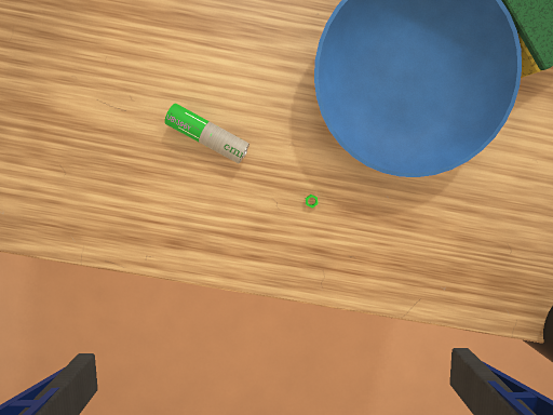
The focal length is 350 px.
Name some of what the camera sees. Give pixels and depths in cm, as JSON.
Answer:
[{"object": "battery", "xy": [206, 133], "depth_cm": 26.9}, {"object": "nut", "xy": [315, 202], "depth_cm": 29.0}, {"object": "bowl", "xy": [417, 80], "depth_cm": 27.8}]

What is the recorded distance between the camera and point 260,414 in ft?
3.542

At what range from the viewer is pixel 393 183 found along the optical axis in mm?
293

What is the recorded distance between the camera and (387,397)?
3.521 feet

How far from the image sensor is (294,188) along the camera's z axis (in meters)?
0.293

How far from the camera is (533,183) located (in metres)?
0.293

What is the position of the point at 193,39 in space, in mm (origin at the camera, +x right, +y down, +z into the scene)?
(-65, -132, 278)

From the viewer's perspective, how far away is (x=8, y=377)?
106.1cm

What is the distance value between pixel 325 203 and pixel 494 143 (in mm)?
145

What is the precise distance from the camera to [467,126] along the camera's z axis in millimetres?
272

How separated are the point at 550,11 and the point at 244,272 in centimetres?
29.4

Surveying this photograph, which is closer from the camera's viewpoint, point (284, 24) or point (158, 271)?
point (284, 24)

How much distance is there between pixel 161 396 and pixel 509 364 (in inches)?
41.28

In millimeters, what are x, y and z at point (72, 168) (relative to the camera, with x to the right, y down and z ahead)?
(-167, -32, 291)

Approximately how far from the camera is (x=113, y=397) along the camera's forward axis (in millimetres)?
1071

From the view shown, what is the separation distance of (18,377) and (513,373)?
148.3cm
